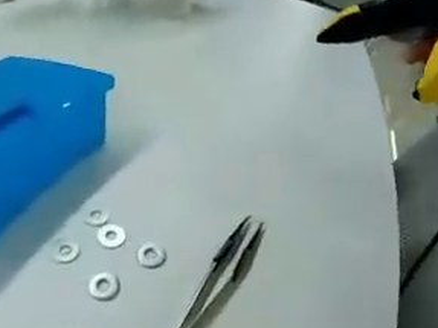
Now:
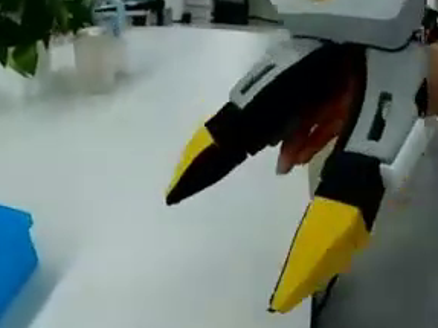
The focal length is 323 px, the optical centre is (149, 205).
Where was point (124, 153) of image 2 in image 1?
[202, 66]
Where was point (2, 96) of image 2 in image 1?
[69, 6]
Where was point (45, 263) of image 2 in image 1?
[111, 144]
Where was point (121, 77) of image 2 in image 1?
[197, 10]
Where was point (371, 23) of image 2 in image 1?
moved
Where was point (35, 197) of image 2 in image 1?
hidden
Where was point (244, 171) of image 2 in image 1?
[325, 110]
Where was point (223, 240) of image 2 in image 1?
[309, 161]
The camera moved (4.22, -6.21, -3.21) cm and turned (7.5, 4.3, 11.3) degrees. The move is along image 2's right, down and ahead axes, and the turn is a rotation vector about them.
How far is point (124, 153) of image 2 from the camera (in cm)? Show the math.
Same point in image 1: (202, 66)
Lens distortion: too large to triangulate
Estimated depth ≈ 43.8 cm
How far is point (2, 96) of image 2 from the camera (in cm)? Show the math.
Same point in image 1: (69, 6)
Lens distortion: too large to triangulate
Estimated depth ≈ 70.1 cm
